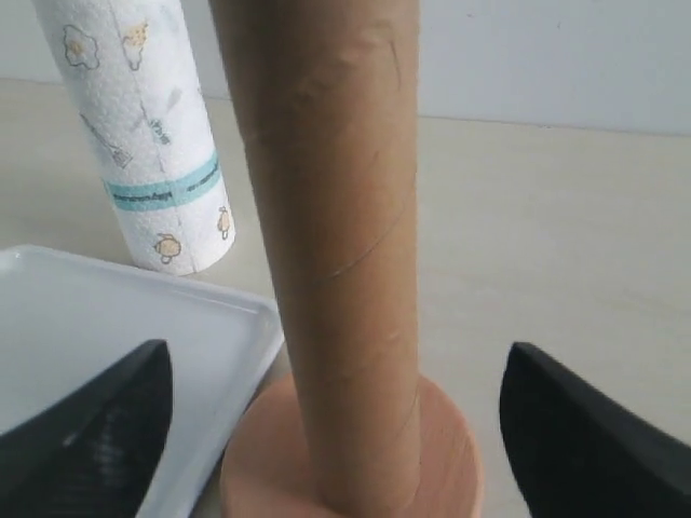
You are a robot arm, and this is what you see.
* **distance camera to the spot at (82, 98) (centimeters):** 32.7
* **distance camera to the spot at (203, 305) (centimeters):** 38.1
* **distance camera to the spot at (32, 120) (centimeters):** 66.2
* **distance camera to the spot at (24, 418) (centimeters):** 31.9
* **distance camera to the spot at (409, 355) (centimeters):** 18.8
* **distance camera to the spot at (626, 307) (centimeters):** 35.6
